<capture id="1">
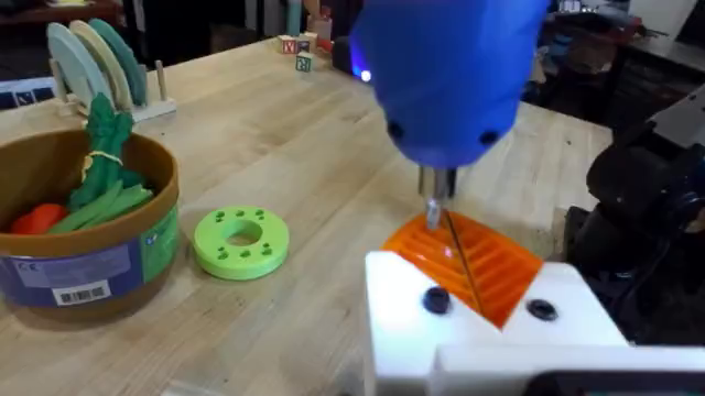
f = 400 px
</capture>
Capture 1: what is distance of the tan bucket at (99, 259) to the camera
26.1cm
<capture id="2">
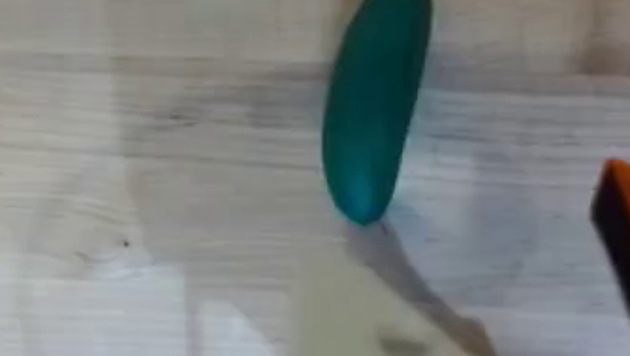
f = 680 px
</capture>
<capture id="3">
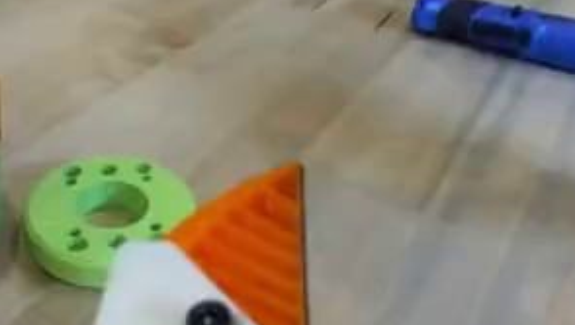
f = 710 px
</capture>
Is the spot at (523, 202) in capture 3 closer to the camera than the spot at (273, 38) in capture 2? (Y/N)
N
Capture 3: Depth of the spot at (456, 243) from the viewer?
42.7cm
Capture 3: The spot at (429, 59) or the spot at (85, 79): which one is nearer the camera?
the spot at (85, 79)
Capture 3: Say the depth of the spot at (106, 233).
36.4cm
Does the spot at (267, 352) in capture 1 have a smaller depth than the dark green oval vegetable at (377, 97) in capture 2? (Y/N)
N
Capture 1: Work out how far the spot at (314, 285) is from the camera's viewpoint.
36.7cm
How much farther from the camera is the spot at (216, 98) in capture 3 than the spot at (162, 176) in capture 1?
17.2cm
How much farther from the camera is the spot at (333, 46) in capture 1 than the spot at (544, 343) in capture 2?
58.7cm
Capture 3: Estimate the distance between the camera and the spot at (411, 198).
45.6cm
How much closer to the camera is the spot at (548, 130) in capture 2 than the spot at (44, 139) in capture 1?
5.5cm
